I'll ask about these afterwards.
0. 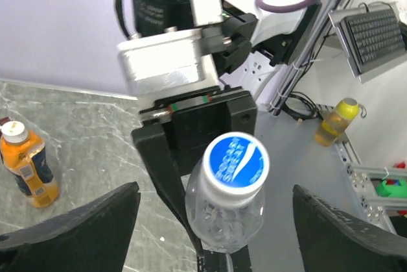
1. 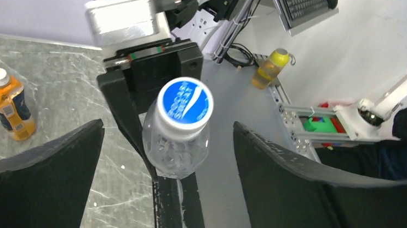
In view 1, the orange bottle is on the left.
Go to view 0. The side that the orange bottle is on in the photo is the left.
